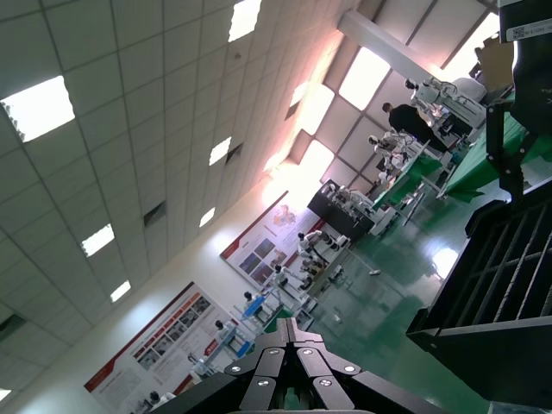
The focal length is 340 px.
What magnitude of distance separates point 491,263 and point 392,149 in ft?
19.910

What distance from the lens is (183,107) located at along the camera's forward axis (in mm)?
4753

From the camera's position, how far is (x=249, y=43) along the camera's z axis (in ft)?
16.285

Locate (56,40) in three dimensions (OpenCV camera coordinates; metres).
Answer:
(-1.800, -1.371, 2.772)

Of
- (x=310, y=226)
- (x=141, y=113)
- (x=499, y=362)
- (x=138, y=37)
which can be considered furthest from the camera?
(x=310, y=226)

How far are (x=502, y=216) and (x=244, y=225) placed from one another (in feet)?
28.447

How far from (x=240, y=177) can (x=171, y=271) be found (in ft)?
9.471

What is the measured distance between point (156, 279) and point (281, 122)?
487.0cm

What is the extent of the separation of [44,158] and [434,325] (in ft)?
13.029

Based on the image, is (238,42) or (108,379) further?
(108,379)

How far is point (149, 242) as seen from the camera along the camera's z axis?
22.585 feet

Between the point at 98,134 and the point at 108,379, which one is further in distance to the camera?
the point at 108,379

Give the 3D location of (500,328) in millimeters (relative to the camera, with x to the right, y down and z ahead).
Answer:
(271, 146, 400)

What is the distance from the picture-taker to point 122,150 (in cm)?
433.1

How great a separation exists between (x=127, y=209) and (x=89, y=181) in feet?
3.905

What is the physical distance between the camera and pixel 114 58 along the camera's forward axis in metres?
3.314

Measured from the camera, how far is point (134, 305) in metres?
7.821

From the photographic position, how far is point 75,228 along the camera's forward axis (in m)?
4.643

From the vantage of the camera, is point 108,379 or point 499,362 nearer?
point 499,362

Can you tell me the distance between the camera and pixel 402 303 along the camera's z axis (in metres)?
3.671

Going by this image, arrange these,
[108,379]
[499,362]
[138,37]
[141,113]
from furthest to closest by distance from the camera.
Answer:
[108,379] → [141,113] → [138,37] → [499,362]

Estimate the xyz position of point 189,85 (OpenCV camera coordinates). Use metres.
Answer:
(-1.134, -1.609, 4.534)

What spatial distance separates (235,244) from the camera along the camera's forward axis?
351.39 inches
